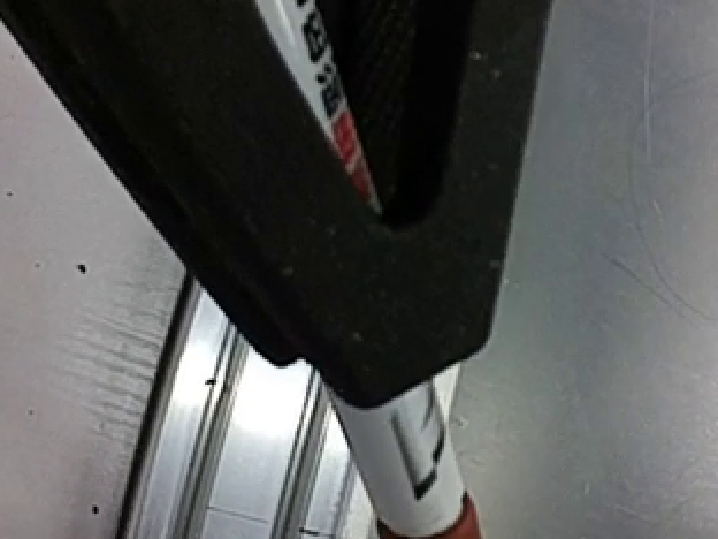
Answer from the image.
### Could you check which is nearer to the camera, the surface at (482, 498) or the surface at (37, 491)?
The closer one is the surface at (37, 491).

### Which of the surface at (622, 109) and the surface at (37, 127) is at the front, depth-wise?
The surface at (37, 127) is nearer.

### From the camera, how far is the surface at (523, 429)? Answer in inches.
The depth is 10.2 inches.

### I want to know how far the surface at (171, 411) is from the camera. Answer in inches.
It's roughly 8.7 inches from the lens.

